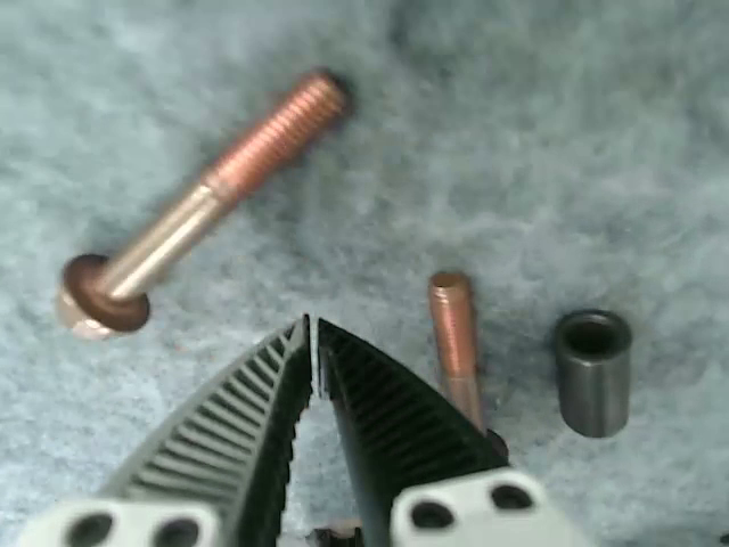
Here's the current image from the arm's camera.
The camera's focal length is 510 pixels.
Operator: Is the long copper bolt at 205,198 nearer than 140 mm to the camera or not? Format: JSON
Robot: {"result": true}
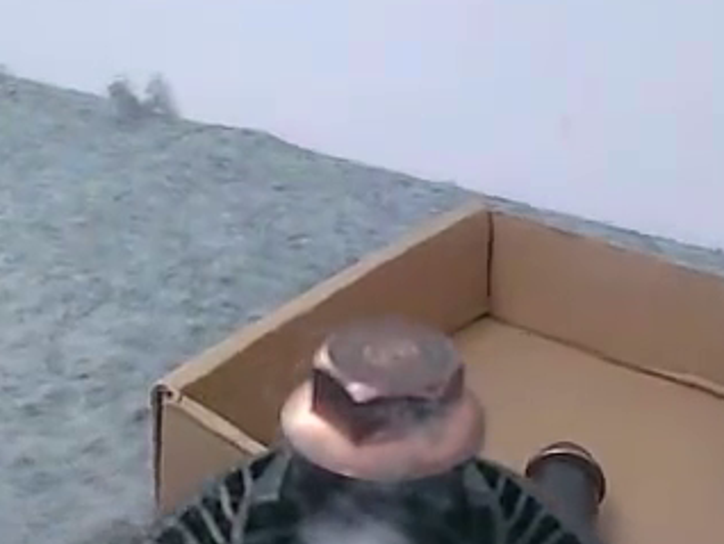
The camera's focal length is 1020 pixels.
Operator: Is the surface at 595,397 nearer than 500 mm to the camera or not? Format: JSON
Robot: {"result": true}
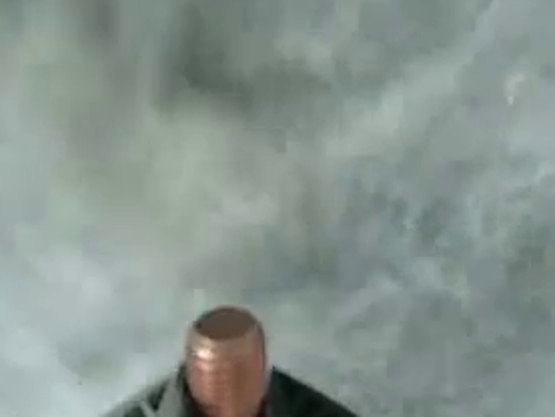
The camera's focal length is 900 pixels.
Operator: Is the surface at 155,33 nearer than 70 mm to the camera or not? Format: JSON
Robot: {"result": false}
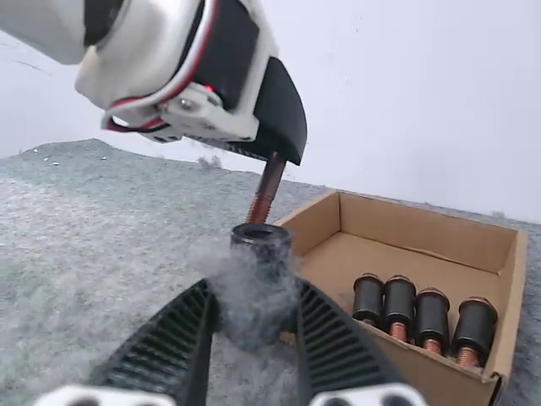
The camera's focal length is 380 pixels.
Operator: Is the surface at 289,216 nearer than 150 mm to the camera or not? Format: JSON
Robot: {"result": false}
